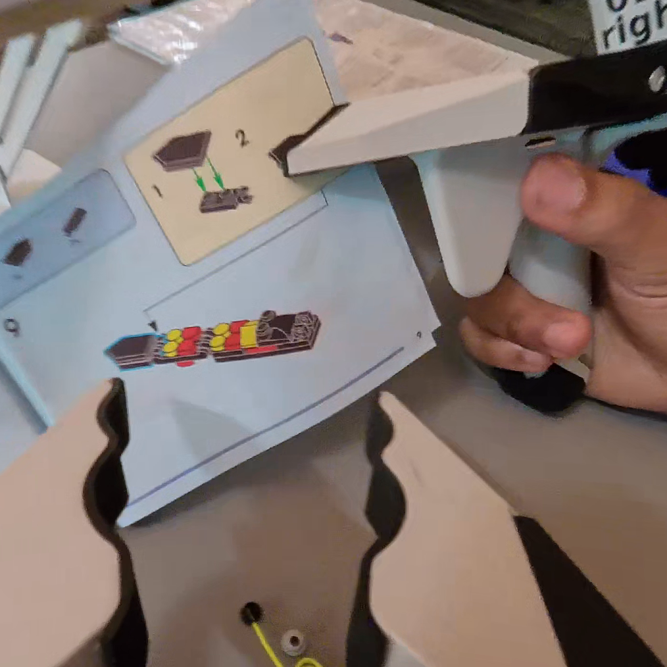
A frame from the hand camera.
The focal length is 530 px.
Measured point to point, point (328, 214) and the light blue instruction booklet located at (224, 289) are 1.5in apart.
The distance separating point (415, 38) and point (202, 389) is roughly 18.2in.
From the look of it, the light blue instruction booklet located at (224, 289) is 6.5in from the camera.
